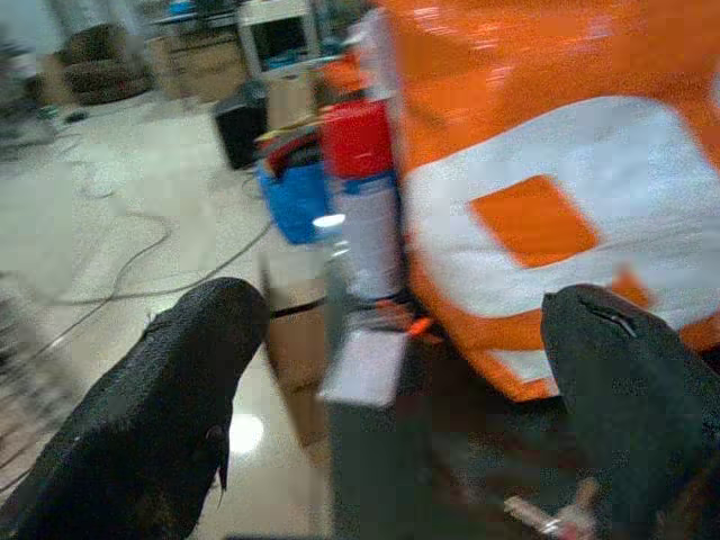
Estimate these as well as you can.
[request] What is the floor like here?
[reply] It is a pale, shiny floor that reflects the light.
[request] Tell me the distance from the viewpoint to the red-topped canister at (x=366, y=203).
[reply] about 39.4 cm
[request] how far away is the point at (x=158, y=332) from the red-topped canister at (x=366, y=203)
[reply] about 32.9 cm
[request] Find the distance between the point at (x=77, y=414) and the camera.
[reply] about 6.1 cm
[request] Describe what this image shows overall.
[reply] The blurry view looks between two dark gripper fingers at a cluttered indoor space. A big orange and white bag or sheet fills the upper right, with a white can with a red top beside it. To the left is a pale, shiny floor with dark cables running across it, and boxes and other items stand in the background.
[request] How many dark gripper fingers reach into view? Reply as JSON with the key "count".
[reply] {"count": 2}
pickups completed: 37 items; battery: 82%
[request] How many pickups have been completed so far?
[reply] 37 items
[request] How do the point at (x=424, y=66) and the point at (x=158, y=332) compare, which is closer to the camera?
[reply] the point at (x=158, y=332)
